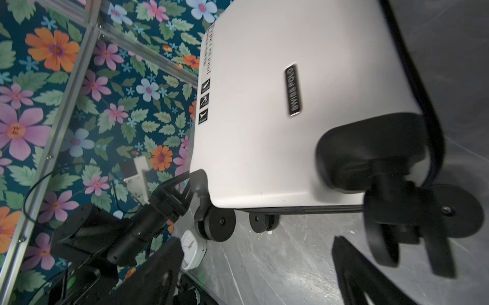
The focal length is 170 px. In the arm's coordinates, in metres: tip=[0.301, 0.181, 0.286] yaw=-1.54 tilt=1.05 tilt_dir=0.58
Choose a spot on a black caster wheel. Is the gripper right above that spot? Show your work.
Black caster wheel: pixel (219, 220)
Spot straight below the gripper: (306, 236)
Error right in the picture ≈ -0.172 m
Error up in the picture ≈ 0.009 m
Picture right, in the arm's axes = (cos(yaw), sin(yaw)) = (cos(-1.54), sin(-1.54)) = (0.031, -1.000)
Picture up, in the arm's axes = (-sin(yaw), cos(yaw)) = (1.000, 0.031)
Move = error right · picture right + error up · picture up = -0.172 · (0.031, -1.000) + 0.009 · (1.000, 0.031) = (0.004, 0.172) m
Goal = tip + move = (0.301, 0.181) + (0.004, 0.172) = (0.305, 0.353) m
Length of the move = √(0.004² + 0.172²) = 0.172 m
Lined up (within 0.02 m)? 0.172 ≥ 0.02, so no
